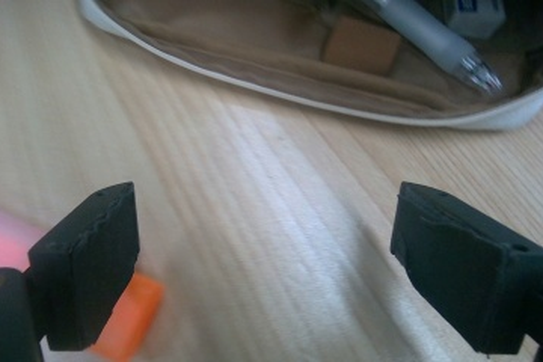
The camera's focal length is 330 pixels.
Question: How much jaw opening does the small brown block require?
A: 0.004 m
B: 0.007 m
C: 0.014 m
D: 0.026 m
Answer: D

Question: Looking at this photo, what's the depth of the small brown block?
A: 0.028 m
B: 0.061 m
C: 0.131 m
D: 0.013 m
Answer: C

